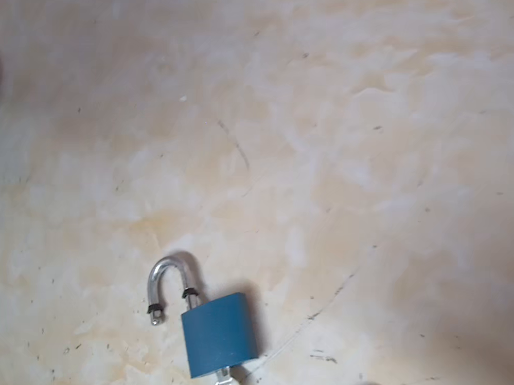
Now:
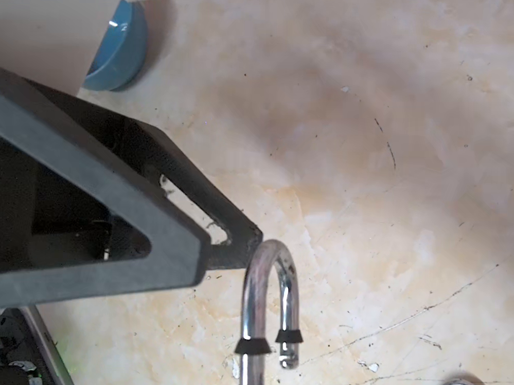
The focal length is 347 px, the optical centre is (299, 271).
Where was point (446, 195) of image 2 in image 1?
[305, 183]
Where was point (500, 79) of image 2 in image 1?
[334, 48]
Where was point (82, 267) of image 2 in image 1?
moved
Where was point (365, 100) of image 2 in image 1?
[205, 104]
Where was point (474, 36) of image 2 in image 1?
[300, 13]
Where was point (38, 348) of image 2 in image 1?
out of view
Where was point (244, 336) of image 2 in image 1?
moved
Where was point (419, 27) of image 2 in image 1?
[245, 18]
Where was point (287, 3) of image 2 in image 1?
[112, 26]
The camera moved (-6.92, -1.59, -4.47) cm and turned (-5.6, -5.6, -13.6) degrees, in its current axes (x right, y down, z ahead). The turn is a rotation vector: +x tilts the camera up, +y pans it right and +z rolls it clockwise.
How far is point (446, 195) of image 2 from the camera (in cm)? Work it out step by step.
Match in image 1: (305, 183)
Lens distortion: small
With the camera's turn undone = (305, 183) rotated by (5.6, 5.6, 13.6) degrees = (365, 153)
Disparity in x = 365 - 446 = -81 px
Pixels from centre = 365 - 299 = 66 px
Depth = (focal length · move right - pixels from centre · move ahead) / disparity = (347 · (-6.92) - 66 · (-4.47)) / (-81) = (-2401.24 - (-295.02)) / (-81) = -2106.22 / (-81) = 26.0 cm
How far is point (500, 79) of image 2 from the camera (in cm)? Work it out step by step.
Match in image 1: (334, 48)
Lens distortion: small, but non-square pixels can throw off triangulation
Depth ≈ 25.8 cm
